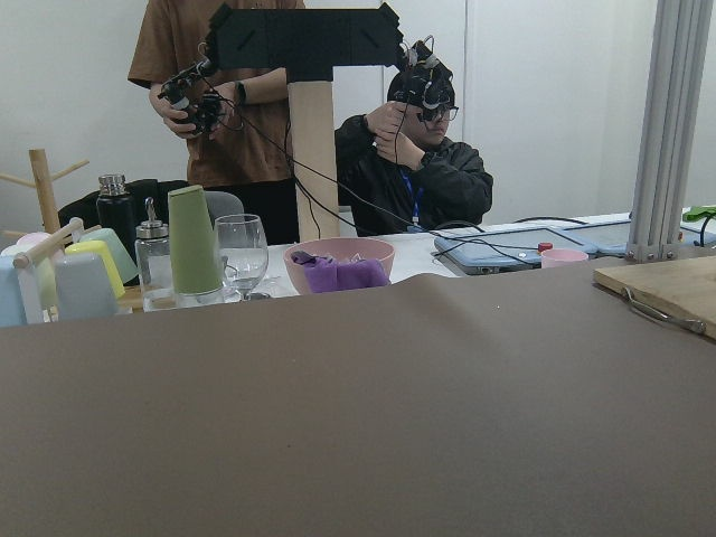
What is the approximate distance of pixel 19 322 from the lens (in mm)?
674

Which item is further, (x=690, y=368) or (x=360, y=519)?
(x=690, y=368)

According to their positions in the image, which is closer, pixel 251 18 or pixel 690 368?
pixel 690 368

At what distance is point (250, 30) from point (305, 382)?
3.007 feet

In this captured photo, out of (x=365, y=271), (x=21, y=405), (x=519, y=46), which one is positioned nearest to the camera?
(x=21, y=405)

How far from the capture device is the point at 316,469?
14.02 inches

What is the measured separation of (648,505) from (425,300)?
14.32 inches

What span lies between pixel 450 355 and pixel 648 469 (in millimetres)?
200

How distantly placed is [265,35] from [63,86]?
4.824 ft

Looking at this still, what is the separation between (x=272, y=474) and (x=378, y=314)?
286 millimetres

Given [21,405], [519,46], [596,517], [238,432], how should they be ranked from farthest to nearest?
[519,46] > [21,405] > [238,432] > [596,517]

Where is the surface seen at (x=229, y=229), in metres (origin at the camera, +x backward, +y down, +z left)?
(-0.709, -0.057, 0.175)

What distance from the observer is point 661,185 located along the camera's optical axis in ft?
2.354

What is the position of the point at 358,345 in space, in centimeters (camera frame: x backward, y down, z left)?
(-53.7, 7.6, 0.0)

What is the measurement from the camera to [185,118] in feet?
4.319

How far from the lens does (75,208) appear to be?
124.3cm

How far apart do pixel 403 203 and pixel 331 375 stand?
1.182 m

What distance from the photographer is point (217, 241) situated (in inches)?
28.05

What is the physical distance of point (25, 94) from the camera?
213.3 centimetres

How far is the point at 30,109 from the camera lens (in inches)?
84.85

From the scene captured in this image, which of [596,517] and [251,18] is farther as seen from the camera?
[251,18]

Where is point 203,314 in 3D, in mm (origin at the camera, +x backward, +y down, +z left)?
(-632, 53, 189)

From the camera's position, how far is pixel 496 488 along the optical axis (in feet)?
1.089
